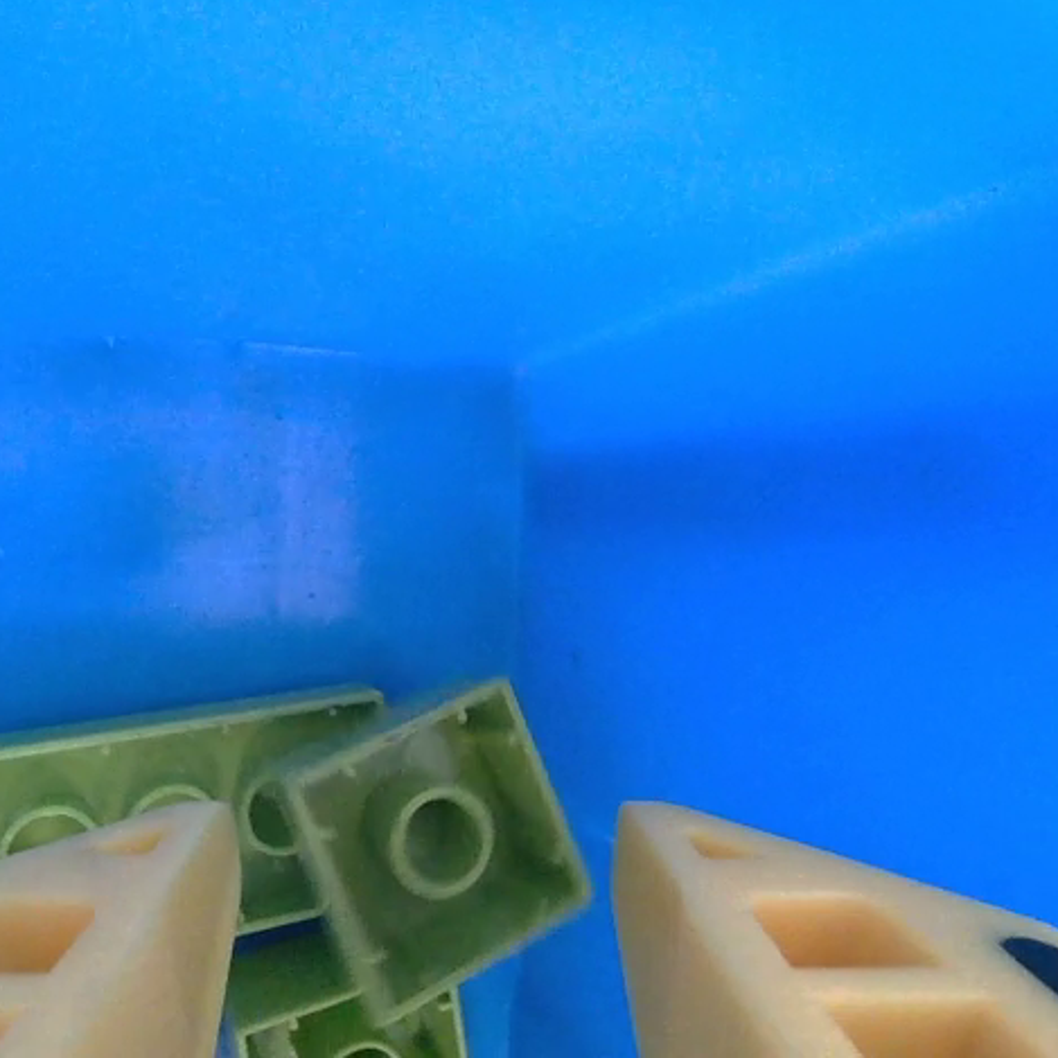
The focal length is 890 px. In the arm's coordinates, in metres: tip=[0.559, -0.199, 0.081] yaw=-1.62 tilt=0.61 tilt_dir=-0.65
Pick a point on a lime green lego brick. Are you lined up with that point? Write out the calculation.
Lime green lego brick: at (438, 853)
Where the gripper would land if lowered straight down: (351, 789)
Offset right in the image: about 0.012 m
Offset up in the image: about -0.009 m
Image right, in the arm's axes = (cos(yaw), sin(yaw)) = (cos(-1.62), sin(-1.62)) = (-0.049, -0.999)
Image up, in the arm's axes = (-sin(yaw), cos(yaw)) = (0.999, -0.049)
Move = offset right * image right + offset up * image up = 0.012 * (-0.049, -0.999) + (-0.009) * (0.999, -0.049) = (-0.010, -0.012) m
Goal = tip + move = (0.559, -0.199) + (-0.010, -0.012) = (0.549, -0.211) m
Distance to move = sqrt((-0.010)^2 + (-0.012)^2) = 0.016 m
Lined up (within 0.02 m)? 0.016 < 0.02, so yes
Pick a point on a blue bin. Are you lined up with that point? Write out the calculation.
Blue bin: at (630, 346)
Where the gripper would land if lowered straight down: (351, 789)
Offset right in the image: about 0.037 m
Offset up in the image: about 0.061 m
Image right, in the arm's axes = (cos(yaw), sin(yaw)) = (cos(-1.62), sin(-1.62)) = (-0.049, -0.999)
Image up, in the arm's axes = (-sin(yaw), cos(yaw)) = (0.999, -0.049)
Move = offset right * image right + offset up * image up = 0.037 * (-0.049, -0.999) + 0.061 * (0.999, -0.049) = (0.059, -0.040) m
Goal = tip + move = (0.559, -0.199) + (0.059, -0.040) = (0.618, -0.239) m
Distance to move = sqrt(0.059^2 + (-0.040)^2) = 0.071 m
Lined up (within 0.02 m)? 0.071 >= 0.02, so no
